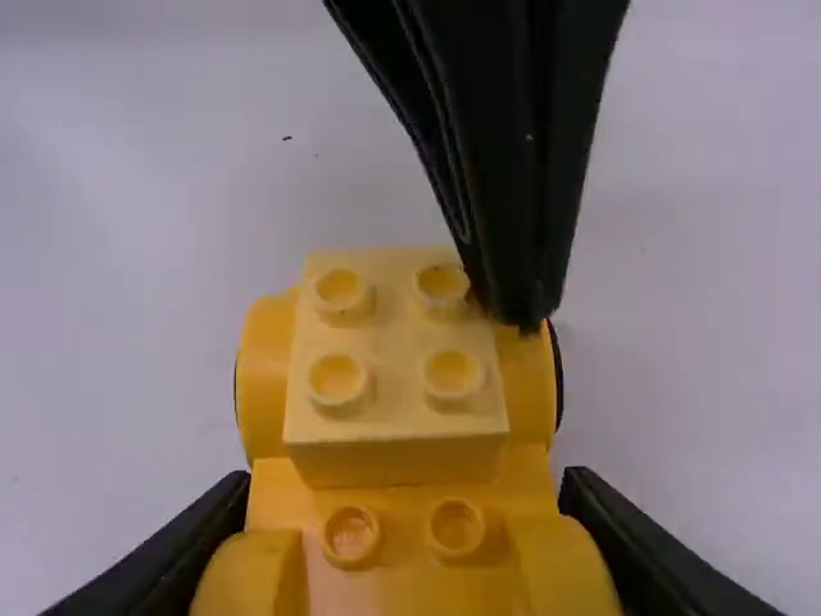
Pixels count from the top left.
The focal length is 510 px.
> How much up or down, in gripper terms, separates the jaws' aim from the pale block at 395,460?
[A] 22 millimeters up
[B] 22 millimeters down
[A] 22 millimeters up
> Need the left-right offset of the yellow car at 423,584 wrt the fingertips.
1 millimeter to the right
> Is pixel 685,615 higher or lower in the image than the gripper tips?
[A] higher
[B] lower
[B] lower
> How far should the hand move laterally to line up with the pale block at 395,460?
3 millimeters to the left
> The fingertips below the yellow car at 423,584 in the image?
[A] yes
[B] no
[B] no
